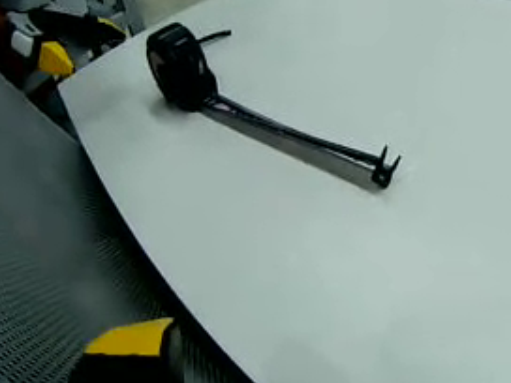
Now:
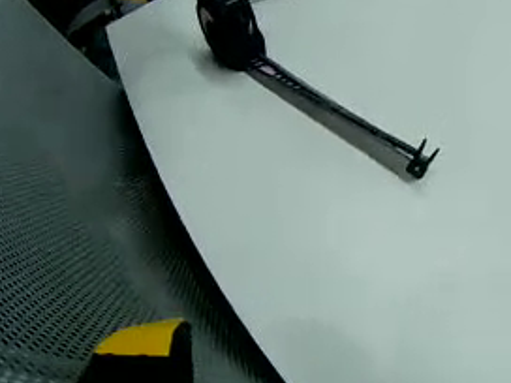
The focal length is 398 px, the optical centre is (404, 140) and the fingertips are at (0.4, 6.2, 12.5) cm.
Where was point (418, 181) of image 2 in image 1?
[384, 190]
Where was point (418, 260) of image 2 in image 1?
[395, 266]
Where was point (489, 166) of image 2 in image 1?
[453, 168]
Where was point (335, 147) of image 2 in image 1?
[296, 170]
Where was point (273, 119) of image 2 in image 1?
[231, 152]
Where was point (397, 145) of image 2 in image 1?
[358, 157]
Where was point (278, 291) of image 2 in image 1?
[259, 317]
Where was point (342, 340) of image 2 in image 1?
[332, 356]
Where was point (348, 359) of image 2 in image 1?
[341, 374]
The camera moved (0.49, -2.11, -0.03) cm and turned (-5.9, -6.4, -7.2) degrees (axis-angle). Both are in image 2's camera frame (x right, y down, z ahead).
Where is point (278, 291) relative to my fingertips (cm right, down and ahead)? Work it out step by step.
Same point in image 1: (259, 317)
Lens distortion: too large to triangulate
Depth by eye ≈ 22.3 cm
Right of the camera ≈ -7.7 cm
Down from the camera ≈ 9.3 cm
From the fingertips = (right, down, depth) − fingertips = (-7.7, 9.3, 22.3) − (0.4, 6.2, 12.5) = (-8.1, 3.1, 9.8) cm
If I closed now, would that point be between the fingertips? no
